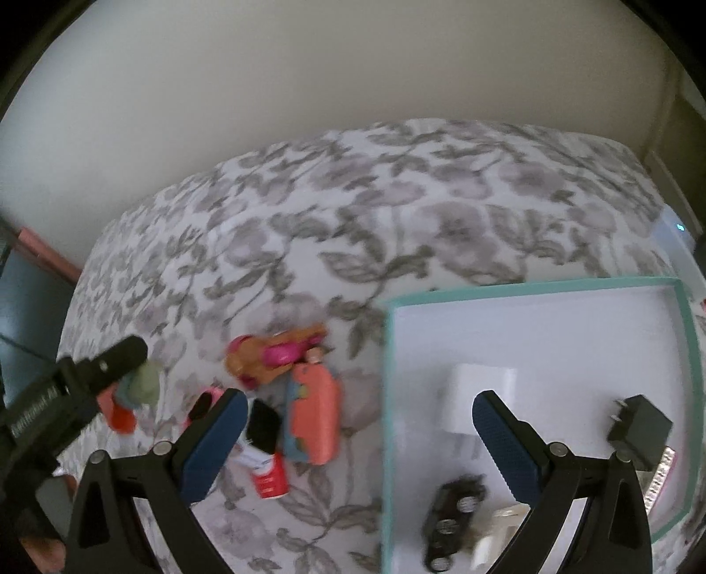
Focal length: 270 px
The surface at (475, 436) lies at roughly fifteen centimetres from the camera.
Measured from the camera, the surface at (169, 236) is thirty-four centimetres away.
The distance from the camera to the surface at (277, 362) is eighteen centimetres.
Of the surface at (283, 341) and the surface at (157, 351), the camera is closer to the surface at (283, 341).
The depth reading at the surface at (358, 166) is twenty-eight centimetres.
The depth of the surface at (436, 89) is twenty-seven centimetres.
